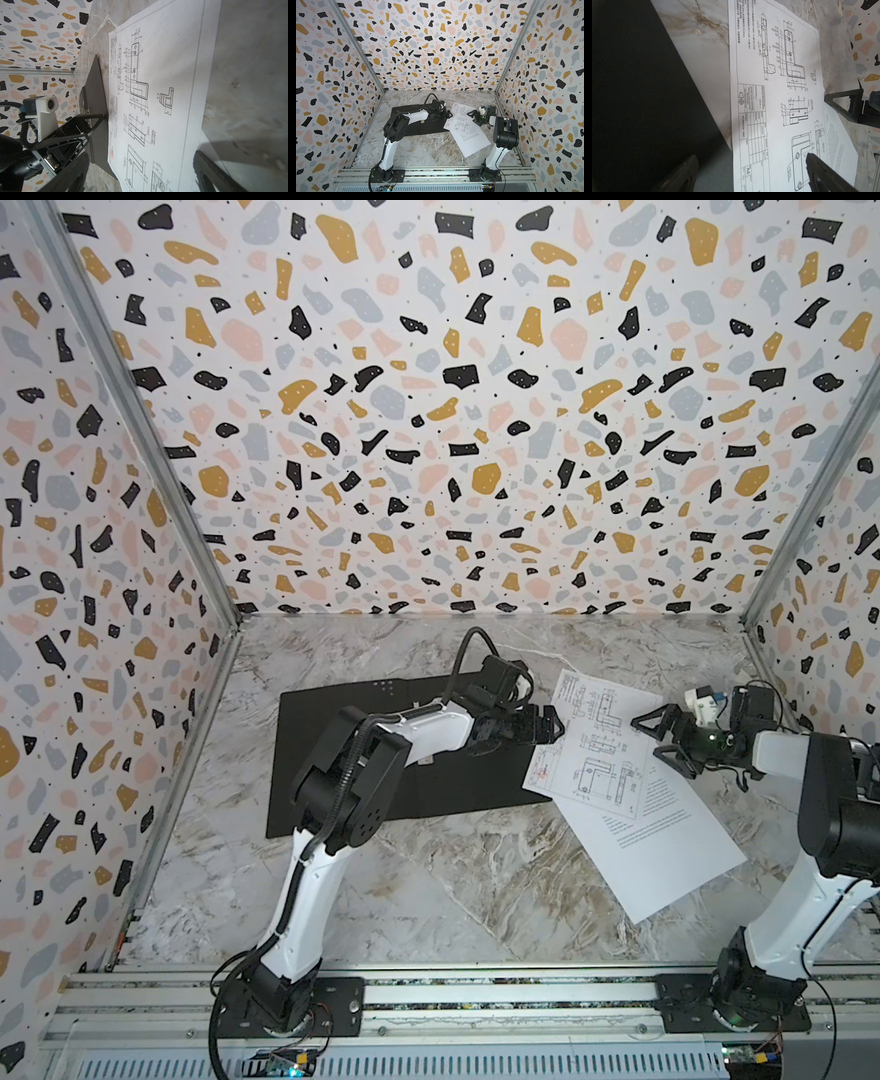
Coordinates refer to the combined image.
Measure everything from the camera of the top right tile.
### Measure the gap from the fingertips to the folder at x=634, y=95. No need to be exact.
roughly 10 cm

